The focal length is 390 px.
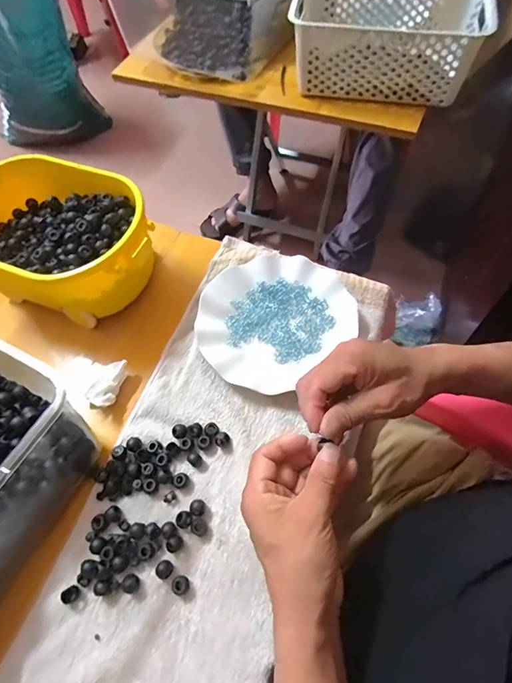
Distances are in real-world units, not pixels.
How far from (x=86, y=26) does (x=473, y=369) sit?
2302 mm

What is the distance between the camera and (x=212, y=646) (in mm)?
316

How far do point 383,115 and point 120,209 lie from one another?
19.83 inches

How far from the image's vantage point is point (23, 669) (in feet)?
1.028

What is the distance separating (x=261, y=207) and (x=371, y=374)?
40.16 inches

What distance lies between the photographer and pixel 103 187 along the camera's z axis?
0.491 m

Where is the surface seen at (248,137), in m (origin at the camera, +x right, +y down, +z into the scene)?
(-0.021, -0.547, 1.090)

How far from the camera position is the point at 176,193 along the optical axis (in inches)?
71.14

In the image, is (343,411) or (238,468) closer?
(343,411)

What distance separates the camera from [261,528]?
280 mm

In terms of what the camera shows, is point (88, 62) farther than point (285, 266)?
Yes

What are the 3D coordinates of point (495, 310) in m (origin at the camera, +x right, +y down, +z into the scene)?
(0.400, -0.051, 0.649)

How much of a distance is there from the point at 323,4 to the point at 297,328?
2.195ft

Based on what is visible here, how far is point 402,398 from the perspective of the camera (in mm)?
304

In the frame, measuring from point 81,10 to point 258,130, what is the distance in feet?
4.297

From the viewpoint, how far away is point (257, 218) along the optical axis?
114.0 cm

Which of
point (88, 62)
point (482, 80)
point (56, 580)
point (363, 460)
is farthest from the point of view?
point (88, 62)

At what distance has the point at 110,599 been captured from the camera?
0.338 metres

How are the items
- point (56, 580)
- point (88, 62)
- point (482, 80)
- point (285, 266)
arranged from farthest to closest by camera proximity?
point (88, 62), point (482, 80), point (285, 266), point (56, 580)

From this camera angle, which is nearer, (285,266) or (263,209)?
(285,266)

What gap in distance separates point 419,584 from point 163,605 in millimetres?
222

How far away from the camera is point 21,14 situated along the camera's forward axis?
114.6 centimetres

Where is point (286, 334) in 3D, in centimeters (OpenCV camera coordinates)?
(3.6, -0.7, 46.0)
